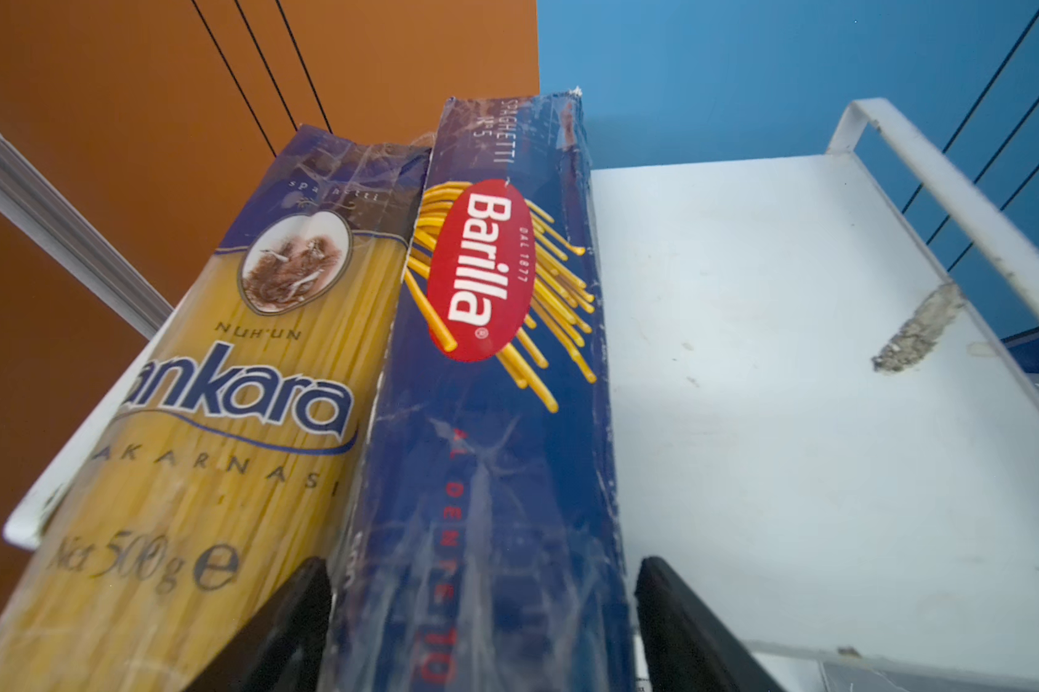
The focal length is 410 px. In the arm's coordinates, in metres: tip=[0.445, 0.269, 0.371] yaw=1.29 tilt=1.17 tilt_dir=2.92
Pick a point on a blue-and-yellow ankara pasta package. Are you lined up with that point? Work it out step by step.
Blue-and-yellow ankara pasta package: pixel (480, 621)
Where the gripper would land if it went straight down: (493, 581)
Error right in the image ≈ 0.001 m
Error up in the image ≈ -0.011 m
Image right, in the arm's axes = (cos(yaw), sin(yaw)) = (cos(1.29), sin(1.29)) = (0.277, 0.961)
Image up, in the arm's axes = (-sin(yaw), cos(yaw)) = (-0.961, 0.277)
Move = error right × image right + error up × image up = 0.001 × (0.277, 0.961) + (-0.011) × (-0.961, 0.277) = (0.011, -0.002) m
New position = tip + move = (0.445, 0.269) + (0.011, -0.002) = (0.456, 0.267) m
Distance to move = √(0.011² + (-0.002)²) = 0.011 m
Lined up (within 0.02 m)? 0.011 < 0.02, so yes
